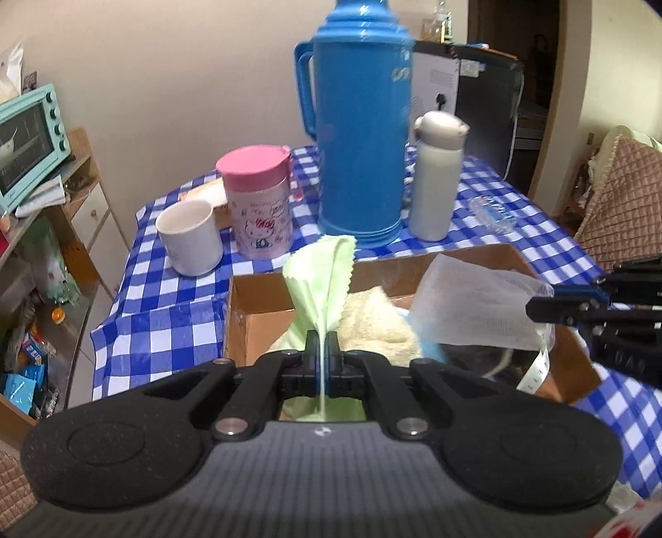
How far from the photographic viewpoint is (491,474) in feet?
0.130

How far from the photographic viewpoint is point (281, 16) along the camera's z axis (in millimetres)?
761

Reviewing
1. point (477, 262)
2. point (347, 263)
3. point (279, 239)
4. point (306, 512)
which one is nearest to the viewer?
point (306, 512)

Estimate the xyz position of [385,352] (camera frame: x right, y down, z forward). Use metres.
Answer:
(0.047, 0.067, 0.219)

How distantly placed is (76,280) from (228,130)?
2.463 feet

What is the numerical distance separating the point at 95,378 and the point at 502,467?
41.6 cm

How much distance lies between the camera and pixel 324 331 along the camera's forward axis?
143 millimetres

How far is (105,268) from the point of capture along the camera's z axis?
0.916 m

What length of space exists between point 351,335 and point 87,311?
92.2 centimetres

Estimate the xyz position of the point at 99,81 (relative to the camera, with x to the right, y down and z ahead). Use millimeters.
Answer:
(-761, -617, 708)

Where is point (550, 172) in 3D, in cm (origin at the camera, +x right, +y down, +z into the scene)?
(156.0, -61.0, 161.2)

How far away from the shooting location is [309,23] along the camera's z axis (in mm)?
796

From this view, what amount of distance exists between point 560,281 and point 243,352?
45.8 cm

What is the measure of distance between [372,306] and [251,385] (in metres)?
0.184

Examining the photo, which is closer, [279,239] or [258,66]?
[279,239]

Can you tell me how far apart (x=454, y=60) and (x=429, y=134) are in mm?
615

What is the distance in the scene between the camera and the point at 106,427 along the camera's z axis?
4.9cm

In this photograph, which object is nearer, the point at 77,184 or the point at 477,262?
the point at 477,262

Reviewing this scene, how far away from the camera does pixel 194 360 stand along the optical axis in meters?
0.308

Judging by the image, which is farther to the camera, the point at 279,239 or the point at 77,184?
the point at 77,184

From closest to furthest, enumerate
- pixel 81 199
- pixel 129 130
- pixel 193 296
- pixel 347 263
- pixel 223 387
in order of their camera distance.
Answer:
1. pixel 223 387
2. pixel 347 263
3. pixel 193 296
4. pixel 81 199
5. pixel 129 130

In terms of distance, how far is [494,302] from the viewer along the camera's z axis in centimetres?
20.8

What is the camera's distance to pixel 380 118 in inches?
12.95
